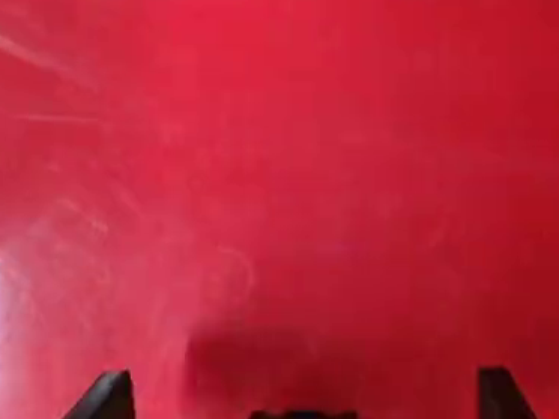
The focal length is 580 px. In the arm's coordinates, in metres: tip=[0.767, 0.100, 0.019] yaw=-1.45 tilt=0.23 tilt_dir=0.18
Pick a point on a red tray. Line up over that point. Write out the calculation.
Red tray: at (313, 110)
Going straight down, the gripper lands at: (313, 369)
Gap right in the picture ≈ 0.001 m
Gap up in the picture ≈ 0.073 m
Picture right, in the arm's axes = (cos(yaw), sin(yaw)) = (cos(-1.45), sin(-1.45)) = (0.121, -0.993)
Picture up, in the arm's axes = (-sin(yaw), cos(yaw)) = (0.993, 0.121)
Move = gap right × picture right + gap up × picture up = 0.001 × (0.121, -0.993) + 0.073 × (0.993, 0.121) = (0.073, 0.008) m
Goal = tip + move = (0.767, 0.100) + (0.073, 0.008) = (0.840, 0.108) m
Distance to move = √(0.073² + 0.008²) = 0.073 m
Lined up before the move (within 0.02 m)? 0.073 ≥ 0.02, so no
